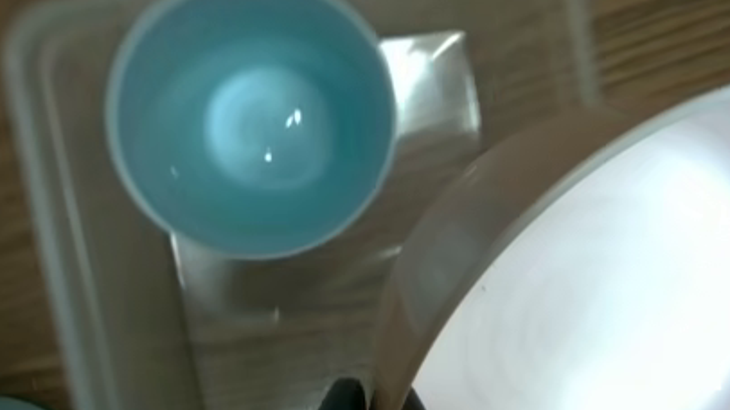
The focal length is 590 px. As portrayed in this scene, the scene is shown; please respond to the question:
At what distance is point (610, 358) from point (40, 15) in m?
0.280

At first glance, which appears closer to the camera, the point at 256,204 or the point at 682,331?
the point at 682,331

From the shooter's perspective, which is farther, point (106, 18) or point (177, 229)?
point (106, 18)

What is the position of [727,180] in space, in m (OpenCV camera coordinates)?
(0.073, -0.005, 0.116)

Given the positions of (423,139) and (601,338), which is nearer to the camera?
(601,338)

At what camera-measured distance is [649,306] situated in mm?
123

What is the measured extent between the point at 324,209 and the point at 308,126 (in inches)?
0.98

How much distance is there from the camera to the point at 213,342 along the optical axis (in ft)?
0.956

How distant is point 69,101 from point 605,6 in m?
0.268

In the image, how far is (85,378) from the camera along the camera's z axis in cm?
28.8

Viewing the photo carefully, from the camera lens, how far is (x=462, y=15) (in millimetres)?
288

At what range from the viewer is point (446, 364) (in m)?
0.118

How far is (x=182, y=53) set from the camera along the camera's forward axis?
0.161m

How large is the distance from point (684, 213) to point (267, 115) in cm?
11.1

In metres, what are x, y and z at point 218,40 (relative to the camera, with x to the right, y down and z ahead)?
(-0.041, -0.046, 0.163)

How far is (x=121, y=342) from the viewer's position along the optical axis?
28.8 cm

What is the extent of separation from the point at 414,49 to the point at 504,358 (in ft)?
0.653

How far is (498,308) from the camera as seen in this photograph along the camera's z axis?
0.117 meters

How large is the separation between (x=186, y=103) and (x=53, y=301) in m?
0.173

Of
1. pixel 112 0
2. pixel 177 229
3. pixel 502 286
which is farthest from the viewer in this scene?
pixel 112 0

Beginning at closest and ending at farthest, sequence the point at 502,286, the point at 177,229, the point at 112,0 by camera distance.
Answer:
the point at 502,286
the point at 177,229
the point at 112,0

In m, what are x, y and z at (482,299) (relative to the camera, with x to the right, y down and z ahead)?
(0.023, 0.019, 0.115)

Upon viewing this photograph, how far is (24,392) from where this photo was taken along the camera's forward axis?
0.939ft
